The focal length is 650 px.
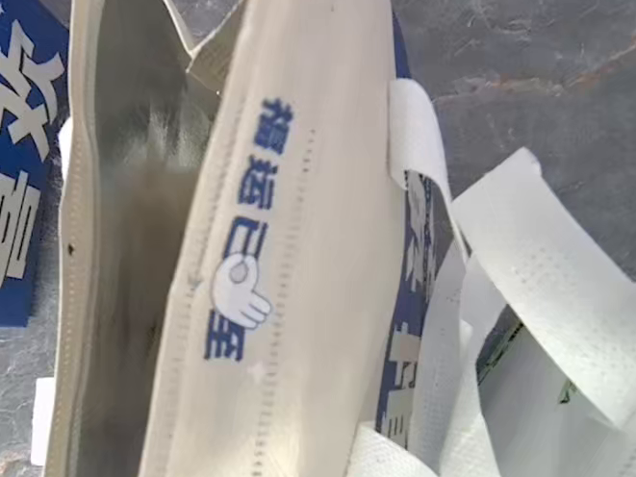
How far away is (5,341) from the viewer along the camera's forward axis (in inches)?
16.73

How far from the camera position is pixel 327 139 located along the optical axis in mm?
130

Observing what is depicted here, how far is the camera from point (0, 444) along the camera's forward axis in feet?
1.354

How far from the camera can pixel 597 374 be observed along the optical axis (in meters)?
0.167

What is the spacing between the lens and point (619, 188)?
0.415m

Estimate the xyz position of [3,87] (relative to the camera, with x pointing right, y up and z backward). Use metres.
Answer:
(-0.184, 0.082, -0.354)

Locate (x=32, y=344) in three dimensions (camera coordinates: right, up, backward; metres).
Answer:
(-0.200, -0.069, -0.424)

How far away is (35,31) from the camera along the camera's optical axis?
1.250 feet

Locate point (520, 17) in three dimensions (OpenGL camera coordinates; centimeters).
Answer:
(12.2, 12.8, -43.7)

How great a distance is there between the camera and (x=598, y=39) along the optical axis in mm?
431

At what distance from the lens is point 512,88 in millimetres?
429

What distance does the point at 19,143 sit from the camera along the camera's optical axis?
14.62 inches
